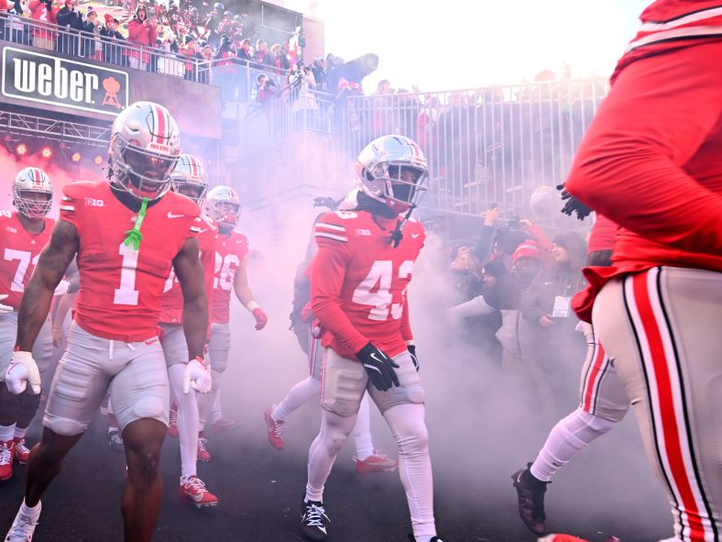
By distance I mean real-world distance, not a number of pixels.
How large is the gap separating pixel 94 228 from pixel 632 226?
2.63m

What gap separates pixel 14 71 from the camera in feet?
41.1

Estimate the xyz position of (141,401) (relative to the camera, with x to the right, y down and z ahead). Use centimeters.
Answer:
(-108, 64, 300)

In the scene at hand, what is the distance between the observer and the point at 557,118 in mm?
11577

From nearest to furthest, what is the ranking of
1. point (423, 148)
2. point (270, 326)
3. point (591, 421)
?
1. point (591, 421)
2. point (270, 326)
3. point (423, 148)

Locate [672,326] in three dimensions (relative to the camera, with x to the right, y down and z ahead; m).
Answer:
(0.73, 0.13, 1.54)

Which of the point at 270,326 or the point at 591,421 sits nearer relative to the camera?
the point at 591,421

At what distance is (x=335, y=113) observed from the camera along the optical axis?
13914 mm

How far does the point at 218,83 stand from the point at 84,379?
1457 cm

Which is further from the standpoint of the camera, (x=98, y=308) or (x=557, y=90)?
(x=557, y=90)

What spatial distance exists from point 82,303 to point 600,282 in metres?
2.56

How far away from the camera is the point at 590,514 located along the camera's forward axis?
14.9 feet

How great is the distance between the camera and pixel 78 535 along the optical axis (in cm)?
375

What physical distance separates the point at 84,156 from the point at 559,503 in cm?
1373

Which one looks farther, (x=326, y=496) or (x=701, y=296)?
(x=326, y=496)

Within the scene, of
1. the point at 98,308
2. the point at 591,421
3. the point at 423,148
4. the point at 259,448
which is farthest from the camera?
the point at 423,148

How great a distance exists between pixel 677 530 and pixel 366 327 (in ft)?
8.08

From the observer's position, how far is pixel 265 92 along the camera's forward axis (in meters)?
15.7

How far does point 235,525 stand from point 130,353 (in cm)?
161

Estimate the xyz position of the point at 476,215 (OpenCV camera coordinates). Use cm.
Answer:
(214, -105, 1204)

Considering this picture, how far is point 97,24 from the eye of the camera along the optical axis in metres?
15.0

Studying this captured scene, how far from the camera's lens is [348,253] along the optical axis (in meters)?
3.88

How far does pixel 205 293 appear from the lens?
11.9 ft
